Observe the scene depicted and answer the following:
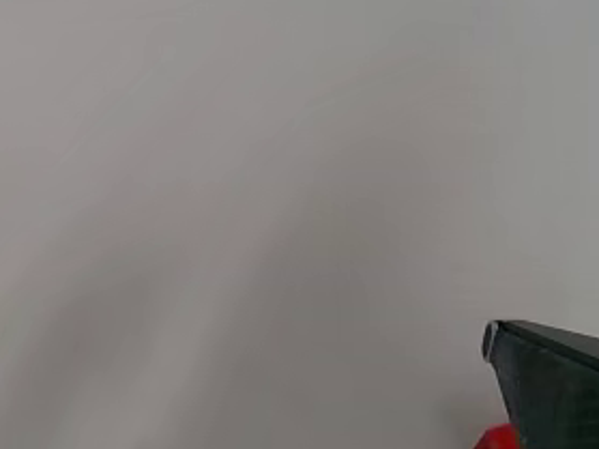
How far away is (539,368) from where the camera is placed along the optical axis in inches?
3.78

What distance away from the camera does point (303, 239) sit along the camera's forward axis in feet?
0.739

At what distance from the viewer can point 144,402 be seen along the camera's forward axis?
0.180 metres

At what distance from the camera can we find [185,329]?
197 millimetres

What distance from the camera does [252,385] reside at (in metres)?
0.189

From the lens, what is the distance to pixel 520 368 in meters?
0.101
